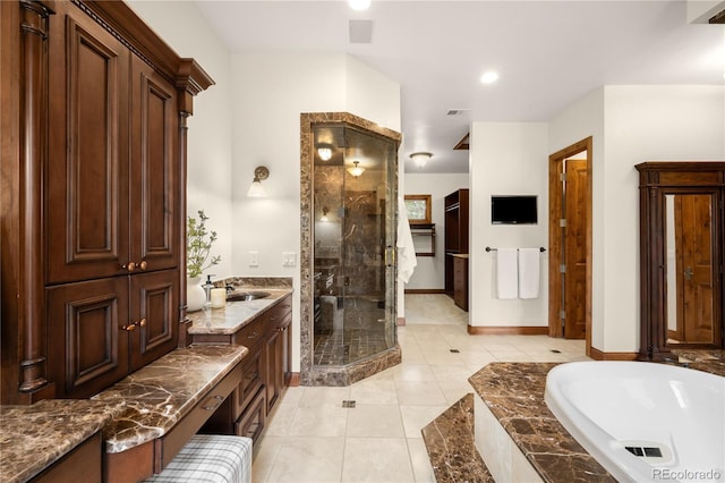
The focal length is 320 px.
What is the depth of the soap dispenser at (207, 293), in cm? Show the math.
Endpoints: (208, 274), (208, 308)
Real size ≈ 22.8 cm
Size in the image = 308 - 274 = 34 px
Depth = focal length × real size / size in the image = 320 × 22.8 / 34 = 214.6 cm
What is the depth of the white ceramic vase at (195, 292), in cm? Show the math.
Endpoints: (196, 276), (196, 311)
Real size ≈ 20.5 cm
Size in the image = 311 - 276 = 35 px
Depth = focal length × real size / size in the image = 320 × 20.5 / 35 = 187.4 cm
